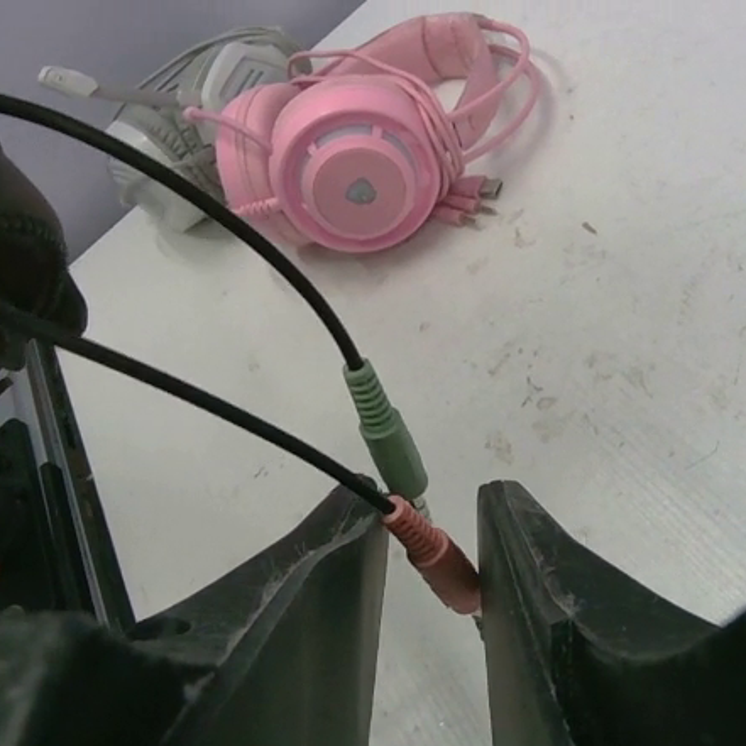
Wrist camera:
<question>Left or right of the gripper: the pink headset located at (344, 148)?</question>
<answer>Left.</answer>
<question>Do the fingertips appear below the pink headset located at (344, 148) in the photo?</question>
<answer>Yes.</answer>
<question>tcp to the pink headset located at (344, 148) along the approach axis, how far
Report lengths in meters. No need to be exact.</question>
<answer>0.29m.</answer>
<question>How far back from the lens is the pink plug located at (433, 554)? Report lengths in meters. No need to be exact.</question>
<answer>0.13m.</answer>
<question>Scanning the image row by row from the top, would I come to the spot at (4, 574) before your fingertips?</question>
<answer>No.</answer>
